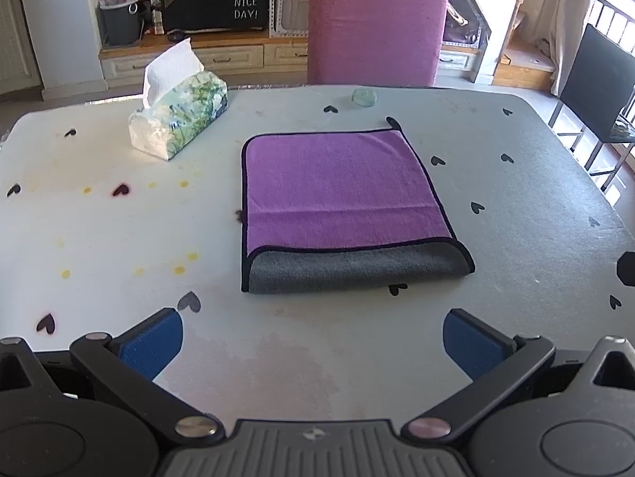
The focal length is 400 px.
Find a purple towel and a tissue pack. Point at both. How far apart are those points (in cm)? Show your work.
Purple towel: pixel (338, 209), depth ≈ 55.4 cm
Tissue pack: pixel (162, 128), depth ≈ 56.3 cm
Gap in the image plane ≈ 29.5 cm
Depth gap = 56.3 - 55.4 = 0.9 cm
Distance = √(gap in the image plane² + depth gap²) = √(29.5² + 0.9²) = 29.5 cm
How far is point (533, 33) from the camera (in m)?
2.652
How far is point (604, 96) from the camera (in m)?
1.428
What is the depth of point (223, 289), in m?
0.459
